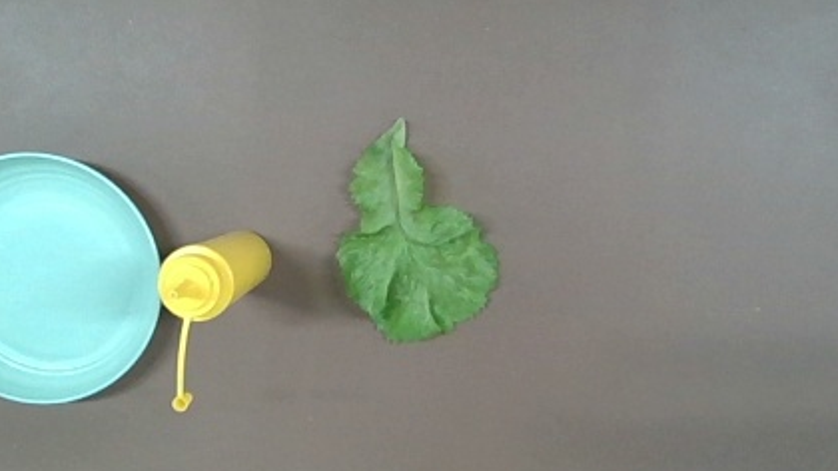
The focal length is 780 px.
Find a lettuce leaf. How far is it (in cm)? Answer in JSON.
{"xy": [419, 264], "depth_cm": 60.4}
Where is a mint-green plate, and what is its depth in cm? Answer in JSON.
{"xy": [34, 252], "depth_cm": 61.3}
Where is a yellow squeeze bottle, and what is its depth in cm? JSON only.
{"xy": [202, 278], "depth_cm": 46.6}
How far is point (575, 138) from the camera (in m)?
0.60
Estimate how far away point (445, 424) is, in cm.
63.0
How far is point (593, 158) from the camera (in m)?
0.60
